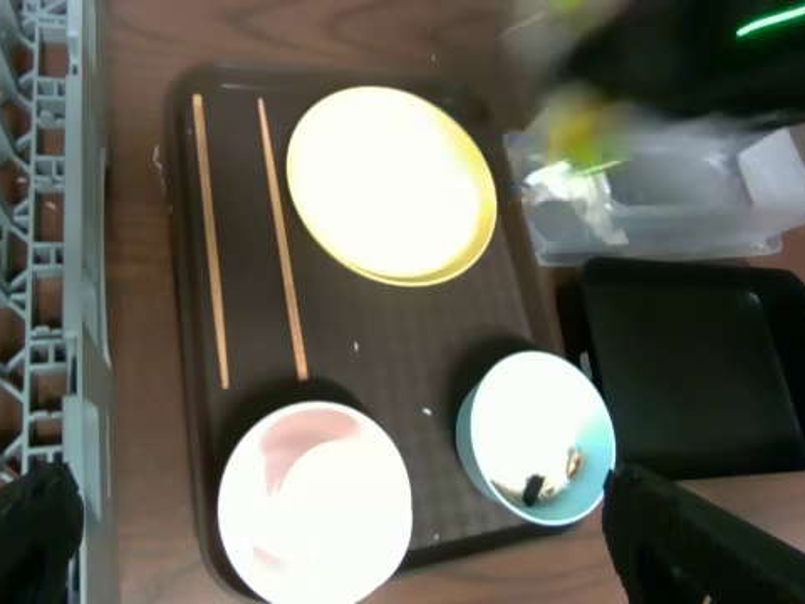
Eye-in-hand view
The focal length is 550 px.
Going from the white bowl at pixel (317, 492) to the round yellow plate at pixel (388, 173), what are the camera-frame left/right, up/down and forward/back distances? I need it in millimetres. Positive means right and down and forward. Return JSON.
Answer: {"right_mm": 57, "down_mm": -240, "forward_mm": 102}
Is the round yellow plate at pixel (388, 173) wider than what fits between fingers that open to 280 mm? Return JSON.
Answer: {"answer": false}
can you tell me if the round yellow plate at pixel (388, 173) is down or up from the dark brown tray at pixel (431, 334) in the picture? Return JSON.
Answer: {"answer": "up"}
